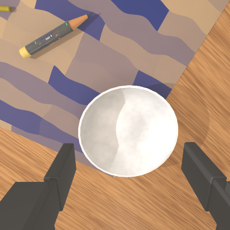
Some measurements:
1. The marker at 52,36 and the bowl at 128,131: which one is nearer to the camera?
The marker
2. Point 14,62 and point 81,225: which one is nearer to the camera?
Point 14,62
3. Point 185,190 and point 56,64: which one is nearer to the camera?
Point 56,64
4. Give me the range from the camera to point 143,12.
25.7 cm
